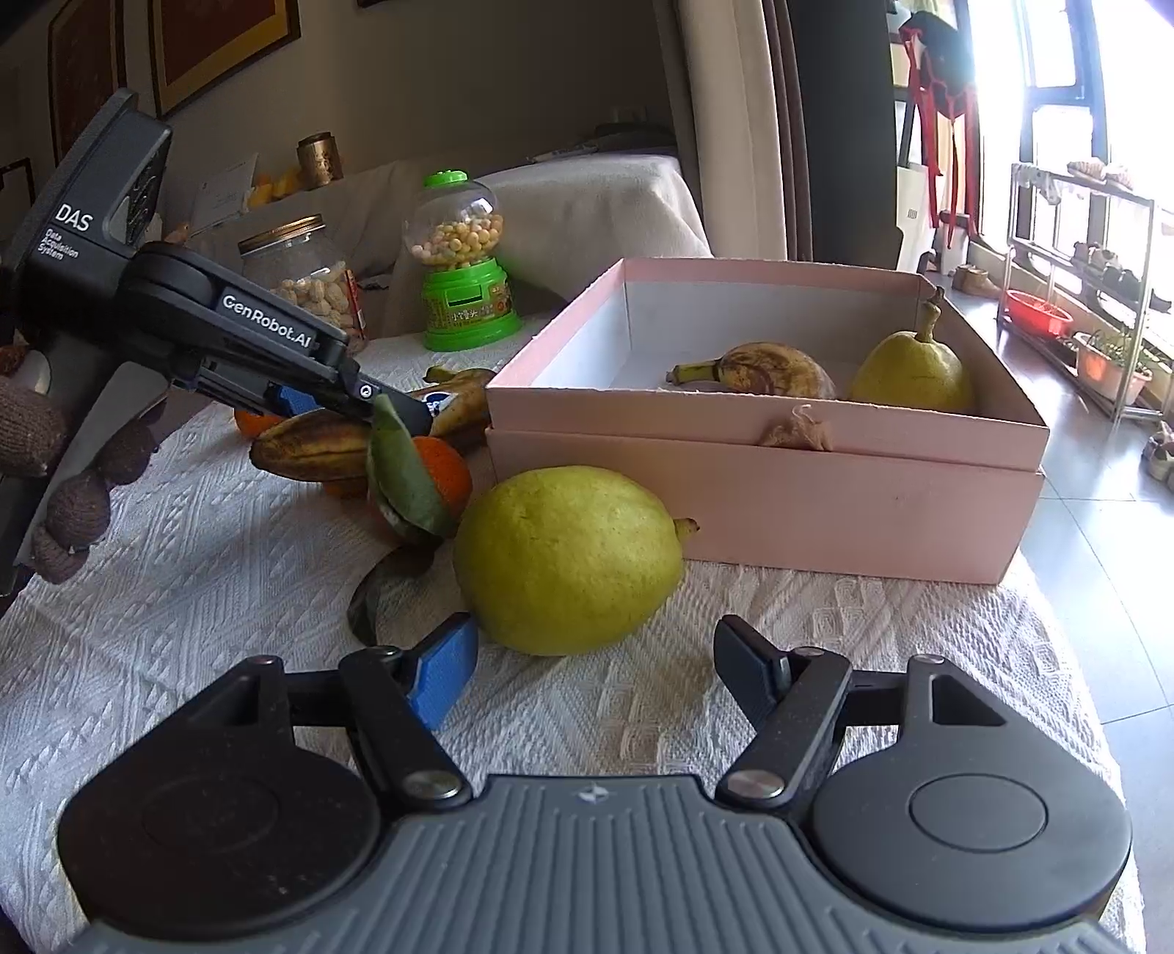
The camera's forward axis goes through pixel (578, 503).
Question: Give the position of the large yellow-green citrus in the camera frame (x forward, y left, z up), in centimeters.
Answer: 14.6, 0.7, -1.7

